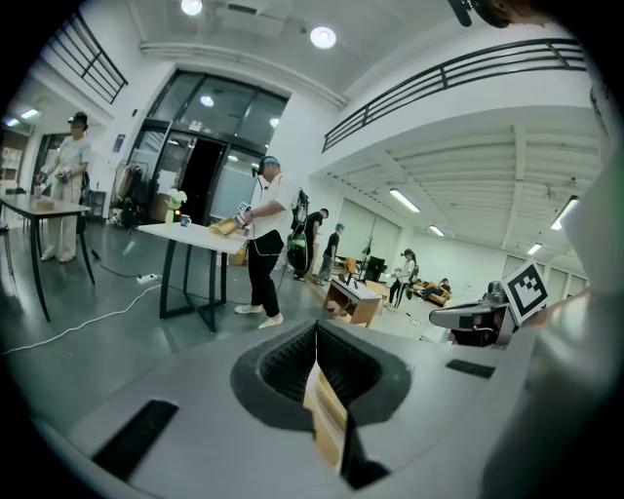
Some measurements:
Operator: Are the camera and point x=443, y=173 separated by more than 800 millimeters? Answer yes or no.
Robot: Yes.
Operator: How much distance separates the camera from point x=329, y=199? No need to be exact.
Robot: 398 centimeters.
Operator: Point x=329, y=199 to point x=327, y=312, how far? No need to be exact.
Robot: 306 centimeters.
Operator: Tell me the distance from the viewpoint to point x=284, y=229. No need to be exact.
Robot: 124 centimeters.
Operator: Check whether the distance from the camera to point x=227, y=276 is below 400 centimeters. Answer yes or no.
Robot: Yes.
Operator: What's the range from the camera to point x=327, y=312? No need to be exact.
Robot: 189 centimeters.
